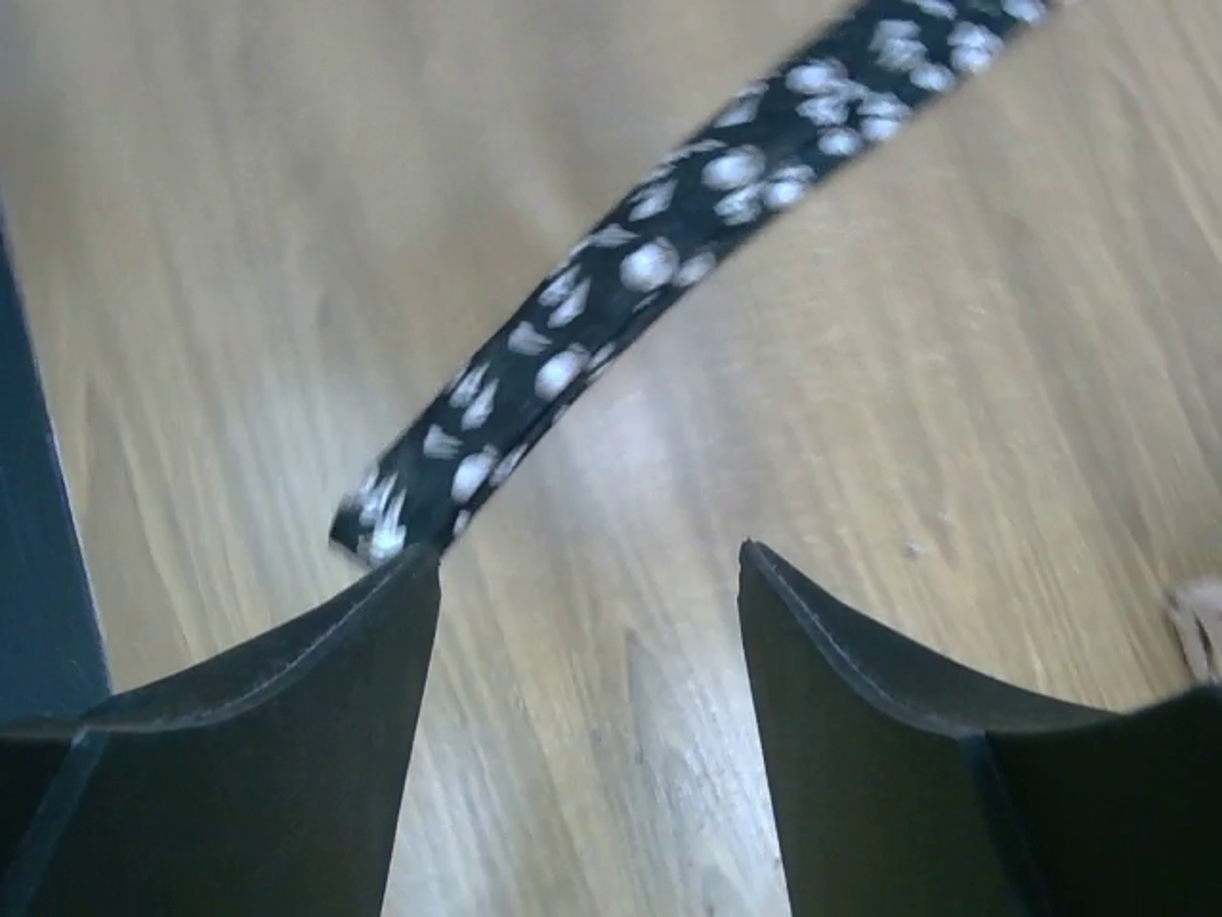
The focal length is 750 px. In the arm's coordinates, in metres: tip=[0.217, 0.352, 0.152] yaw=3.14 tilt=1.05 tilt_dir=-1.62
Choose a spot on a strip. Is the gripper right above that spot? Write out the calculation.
Strip: pixel (837, 96)
Where the gripper would land: (571, 578)
Offset right in the picture ≈ 0.111 m
Offset up in the picture ≈ 0.198 m
Picture right, in the arm's axes = (cos(yaw), sin(yaw)) = (cos(3.14), sin(3.14)) = (-1.000, 0.002)
Picture up, in the arm's axes = (-sin(yaw), cos(yaw)) = (-0.002, -1.000)
Move = offset right × picture right + offset up × picture up = 0.111 × (-1.000, 0.002) + 0.198 × (-0.002, -1.000) = (-0.111, -0.198) m
New position = tip + move = (0.217, 0.352) + (-0.111, -0.198) = (0.106, 0.154) m
Distance to move = √((-0.111)² + (-0.198)²) = 0.227 m
Lined up (within 0.02 m)? 0.227 ≥ 0.02, so no
